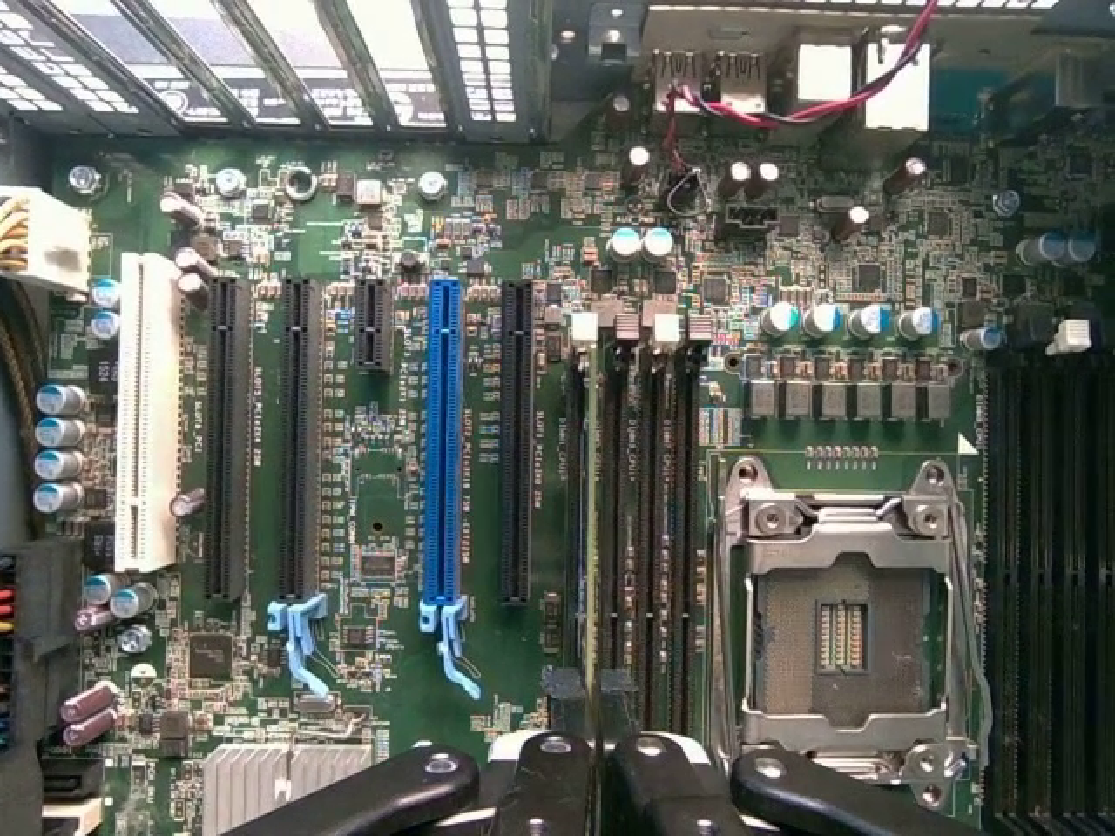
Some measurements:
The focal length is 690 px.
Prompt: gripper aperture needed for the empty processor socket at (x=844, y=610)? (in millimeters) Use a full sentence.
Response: Edge to edge, the empty processor socket at (x=844, y=610) spans 47 mm.

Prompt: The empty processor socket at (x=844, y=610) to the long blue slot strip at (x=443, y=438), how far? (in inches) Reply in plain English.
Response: Straight-line distance, the empty processor socket at (x=844, y=610) to the long blue slot strip at (x=443, y=438): 5.0 in.

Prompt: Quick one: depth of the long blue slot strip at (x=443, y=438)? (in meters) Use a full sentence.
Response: In camera coordinates, the long blue slot strip at (x=443, y=438) has a depth of 0.192 m.

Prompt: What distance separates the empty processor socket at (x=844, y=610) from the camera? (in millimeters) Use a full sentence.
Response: The estimated depth of the empty processor socket at (x=844, y=610) from the camera is 199 mm.

